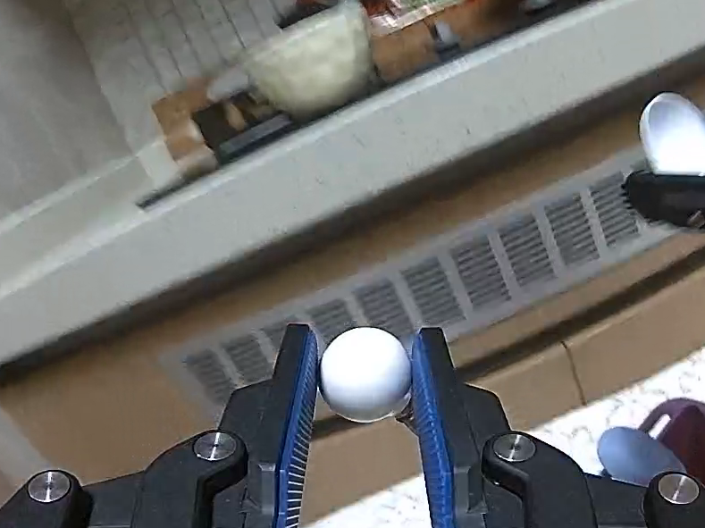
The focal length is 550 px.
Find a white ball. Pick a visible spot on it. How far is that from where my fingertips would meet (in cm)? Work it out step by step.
Where the fingertips would meet: at (359, 338), depth ≈ 13.1 cm
White ball: at (363, 373), depth ≈ 10.9 cm
Ahead = object depth - fingertip depth = 10.9 - 13.1 = -2.2 cm
Right of the fingertips ≈ 0.1 cm
Down from the fingertips ≈ 0.2 cm
Distance = √(ahead² + right² + down²) = √((-2.2)² + 0.1² + 0.2²) = 2.2 cm
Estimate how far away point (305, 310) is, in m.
0.398
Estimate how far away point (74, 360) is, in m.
0.414
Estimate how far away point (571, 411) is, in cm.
42.6
